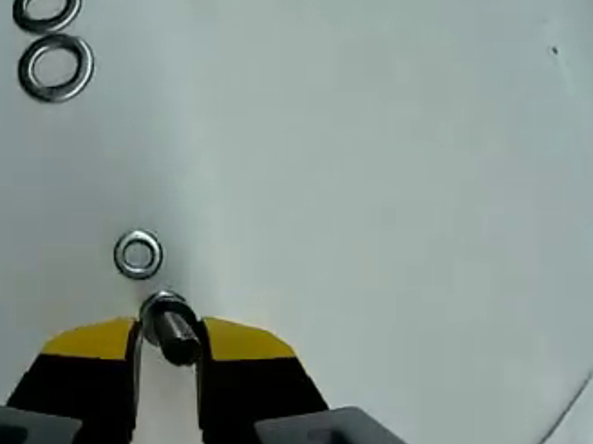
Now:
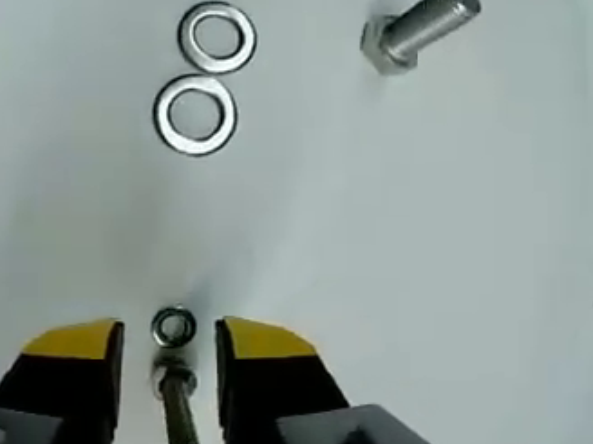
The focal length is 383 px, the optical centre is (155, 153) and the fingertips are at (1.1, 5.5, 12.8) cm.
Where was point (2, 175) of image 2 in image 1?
out of view
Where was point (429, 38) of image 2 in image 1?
out of view
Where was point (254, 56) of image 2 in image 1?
[83, 2]
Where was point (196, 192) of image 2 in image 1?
[88, 124]
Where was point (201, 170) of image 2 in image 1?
[83, 105]
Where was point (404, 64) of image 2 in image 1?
out of view
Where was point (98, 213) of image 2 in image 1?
[17, 187]
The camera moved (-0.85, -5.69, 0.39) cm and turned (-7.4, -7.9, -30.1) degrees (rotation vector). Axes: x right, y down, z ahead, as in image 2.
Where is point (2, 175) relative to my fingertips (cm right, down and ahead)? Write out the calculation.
In image 1: out of view, so can't triangulate
Depth ≈ 15.8 cm
Right of the camera ≈ -6.7 cm
Down from the camera ≈ 1.0 cm
Offset = (right, down, depth) − fingertips = (-6.7, 1.0, 15.8) − (1.1, 5.5, 12.8) = (-7.8, -4.5, 3.0) cm
Would the fingertips close on that exact spot? no
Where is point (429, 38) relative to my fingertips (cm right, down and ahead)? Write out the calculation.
In image 1: out of view, so can't triangulate
Depth ≈ 13.3 cm
Right of the camera ≈ 12.2 cm
Down from the camera ≈ -5.1 cm
Offset = (right, down, depth) − fingertips = (12.2, -5.1, 13.3) − (1.1, 5.5, 12.8) = (11.1, -10.6, 0.5) cm
Would the fingertips close on that exact spot? no
